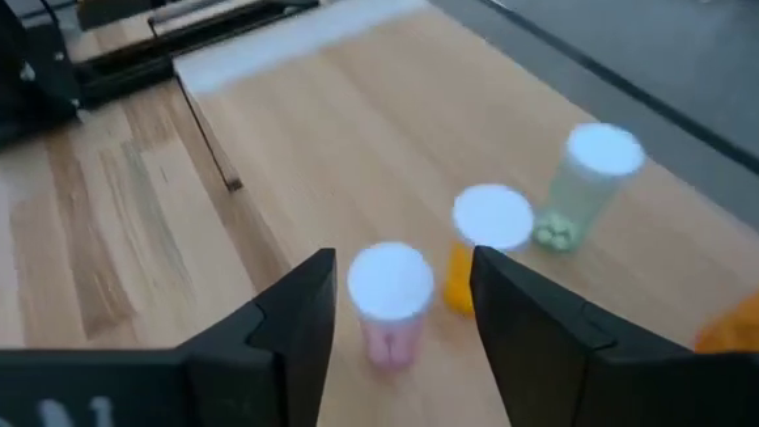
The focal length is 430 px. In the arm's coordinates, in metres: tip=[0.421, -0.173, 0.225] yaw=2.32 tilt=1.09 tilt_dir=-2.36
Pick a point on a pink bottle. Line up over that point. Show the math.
Pink bottle: pixel (390, 299)
Where the gripper would land: (407, 301)
Offset right in the picture ≈ -0.005 m
Offset up in the picture ≈ 0.001 m
Picture right, in the arm's axes = (cos(yaw), sin(yaw)) = (cos(2.32), sin(2.32)) = (-0.681, 0.732)
Picture up, in the arm's axes = (-sin(yaw), cos(yaw)) = (-0.732, -0.681)
Move = offset right · picture right + offset up · picture up = -0.005 · (-0.681, 0.732) + 0.001 · (-0.732, -0.681) = (0.003, -0.004) m
Goal = tip + move = (0.421, -0.173) + (0.003, -0.004) = (0.424, -0.177) m
Distance to move = √(0.003² + (-0.004)²) = 0.005 m
Already lined up (within 0.02 m)? 0.005 < 0.02, so yes
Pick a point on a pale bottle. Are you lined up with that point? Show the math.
Pale bottle: pixel (584, 191)
Where the gripper would land: (407, 301)
Offset right in the picture ≈ 0.073 m
Offset up in the picture ≈ 0.052 m
Picture right, in the arm's axes = (cos(yaw), sin(yaw)) = (cos(2.32), sin(2.32)) = (-0.681, 0.732)
Picture up, in the arm's axes = (-sin(yaw), cos(yaw)) = (-0.732, -0.681)
Move = offset right · picture right + offset up · picture up = 0.073 · (-0.681, 0.732) + 0.052 · (-0.732, -0.681) = (-0.088, 0.018) m
Goal = tip + move = (0.421, -0.173) + (-0.088, 0.018) = (0.333, -0.155) m
Distance to move = √((-0.088)² + 0.018²) = 0.090 m
Lined up (within 0.02 m)? 0.090 ≥ 0.02, so no
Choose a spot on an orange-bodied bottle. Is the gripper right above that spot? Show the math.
Orange-bodied bottle: pixel (491, 215)
Where the gripper would land: (407, 301)
Offset right in the picture ≈ 0.031 m
Offset up in the picture ≈ 0.030 m
Picture right, in the arm's axes = (cos(yaw), sin(yaw)) = (cos(2.32), sin(2.32)) = (-0.681, 0.732)
Picture up, in the arm's axes = (-sin(yaw), cos(yaw)) = (-0.732, -0.681)
Move = offset right · picture right + offset up · picture up = 0.031 · (-0.681, 0.732) + 0.030 · (-0.732, -0.681) = (-0.043, 0.002) m
Goal = tip + move = (0.421, -0.173) + (-0.043, 0.002) = (0.378, -0.171) m
Distance to move = √((-0.043)² + 0.002²) = 0.043 m
Lined up (within 0.02 m)? 0.043 ≥ 0.02, so no
